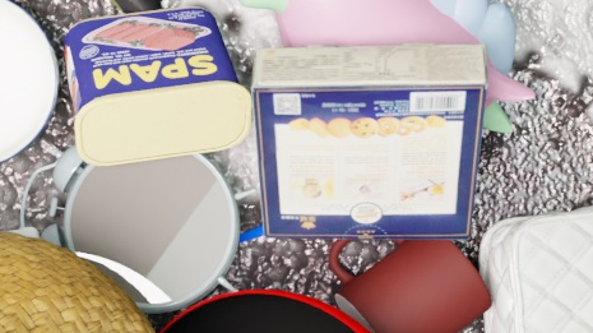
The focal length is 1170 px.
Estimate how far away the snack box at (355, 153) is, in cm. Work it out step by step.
Edge pixels: (255, 138), (480, 138)
True size ≈ 14.9 cm
Size in pixels = 480 - 255 = 225 px
Distance from the camera = focal length × true size / size in pixels = 1170 × 14.9 / 225 = 77.5 cm
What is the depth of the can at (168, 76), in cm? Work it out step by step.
Edge pixels: (74, 118), (250, 95)
True size ≈ 12.1 cm
Size in pixels = √((250 - 74)² + (118 - 95)²) = 177 px
Distance from the camera = focal length × true size / size in pixels = 1170 × 12.1 / 177 = 80.0 cm
